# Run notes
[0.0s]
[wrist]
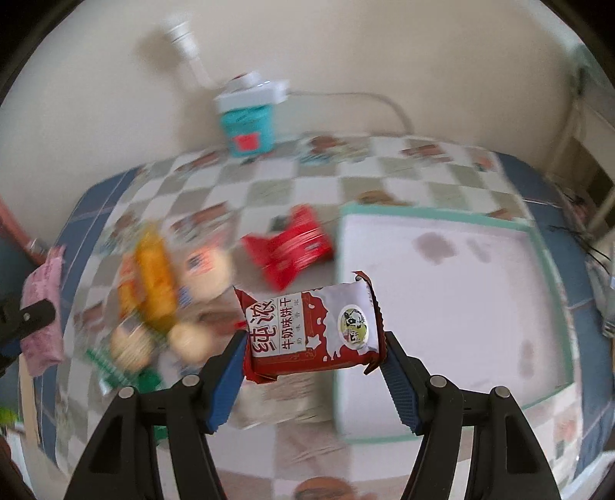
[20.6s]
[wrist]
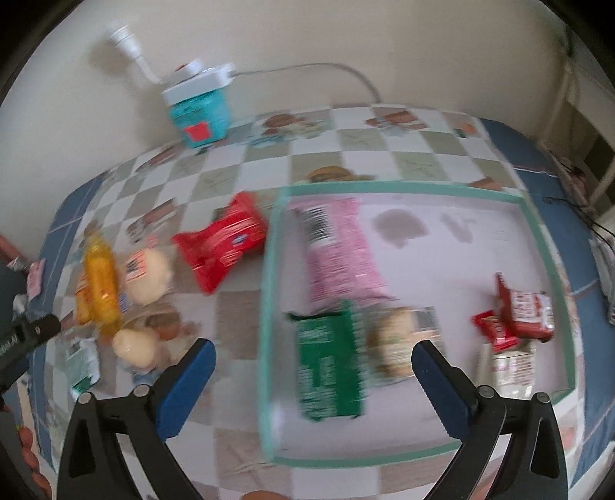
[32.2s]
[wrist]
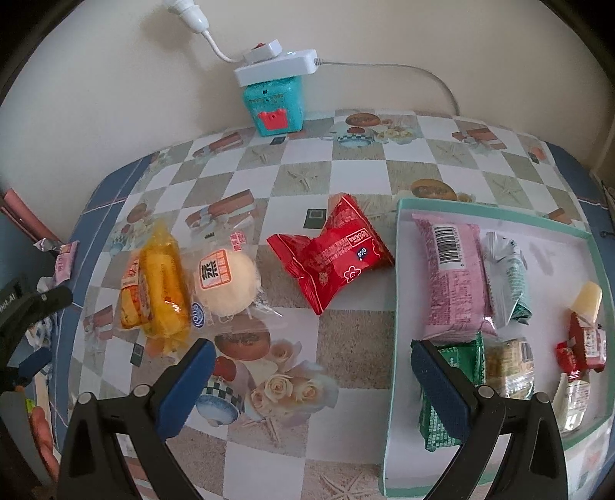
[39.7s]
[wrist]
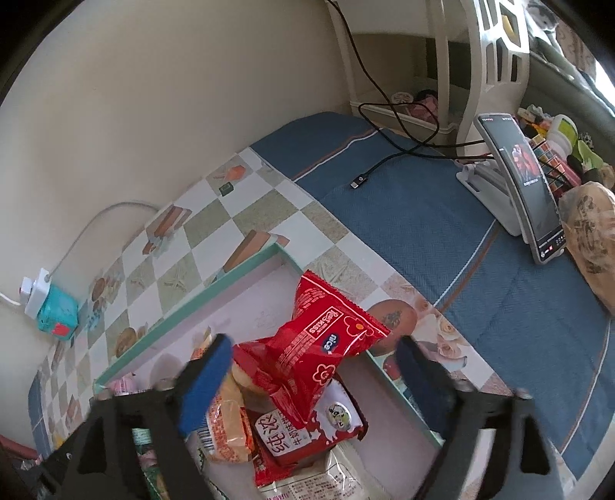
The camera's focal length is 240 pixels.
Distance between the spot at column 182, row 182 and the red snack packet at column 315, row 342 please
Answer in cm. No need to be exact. ~38 cm.
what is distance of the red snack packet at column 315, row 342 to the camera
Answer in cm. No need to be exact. ~13 cm.
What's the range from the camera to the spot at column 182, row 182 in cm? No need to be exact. ~35 cm.
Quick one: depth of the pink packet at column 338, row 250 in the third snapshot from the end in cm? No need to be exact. ~17 cm.
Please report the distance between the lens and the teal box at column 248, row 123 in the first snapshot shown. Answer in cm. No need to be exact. ~32 cm.
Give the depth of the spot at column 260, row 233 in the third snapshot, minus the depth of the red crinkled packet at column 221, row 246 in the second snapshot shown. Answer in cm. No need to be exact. 5 cm.
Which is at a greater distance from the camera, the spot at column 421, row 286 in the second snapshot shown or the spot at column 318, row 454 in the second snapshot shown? The spot at column 421, row 286 in the second snapshot shown.
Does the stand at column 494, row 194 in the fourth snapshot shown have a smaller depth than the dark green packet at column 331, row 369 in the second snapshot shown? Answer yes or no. No.
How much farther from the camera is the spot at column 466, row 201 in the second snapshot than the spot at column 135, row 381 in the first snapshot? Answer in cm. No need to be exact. 5 cm.
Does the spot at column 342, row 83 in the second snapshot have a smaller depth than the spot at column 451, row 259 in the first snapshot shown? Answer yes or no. No.
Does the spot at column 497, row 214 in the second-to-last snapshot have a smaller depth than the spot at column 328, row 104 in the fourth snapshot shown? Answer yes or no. Yes.
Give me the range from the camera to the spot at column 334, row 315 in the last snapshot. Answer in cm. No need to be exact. ~14 cm.
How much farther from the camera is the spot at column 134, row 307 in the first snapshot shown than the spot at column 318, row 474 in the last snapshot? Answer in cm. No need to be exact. 9 cm.
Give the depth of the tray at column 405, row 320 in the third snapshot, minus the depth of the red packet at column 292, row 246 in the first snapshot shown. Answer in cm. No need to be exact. -5 cm.
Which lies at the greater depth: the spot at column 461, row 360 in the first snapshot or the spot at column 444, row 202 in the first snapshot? The spot at column 444, row 202 in the first snapshot.
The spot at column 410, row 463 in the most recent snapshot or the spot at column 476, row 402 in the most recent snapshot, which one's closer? The spot at column 476, row 402 in the most recent snapshot.
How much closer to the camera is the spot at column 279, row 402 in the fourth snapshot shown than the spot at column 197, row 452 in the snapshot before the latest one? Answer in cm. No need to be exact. 2 cm.
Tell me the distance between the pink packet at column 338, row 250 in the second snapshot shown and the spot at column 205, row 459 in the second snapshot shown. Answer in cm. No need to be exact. ~21 cm.
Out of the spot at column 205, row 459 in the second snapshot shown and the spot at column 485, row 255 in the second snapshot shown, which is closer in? The spot at column 205, row 459 in the second snapshot shown.
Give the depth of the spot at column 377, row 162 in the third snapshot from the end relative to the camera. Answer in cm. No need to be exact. ~27 cm.
